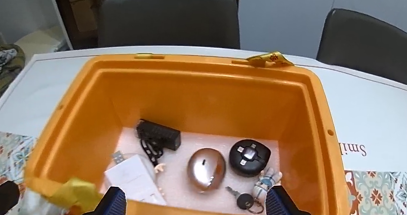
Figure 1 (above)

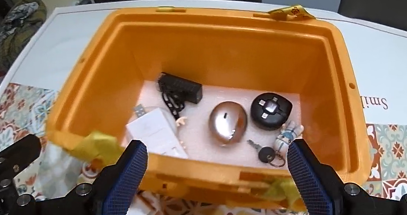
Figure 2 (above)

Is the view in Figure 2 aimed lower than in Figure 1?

yes

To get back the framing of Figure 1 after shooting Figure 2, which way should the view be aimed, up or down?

up

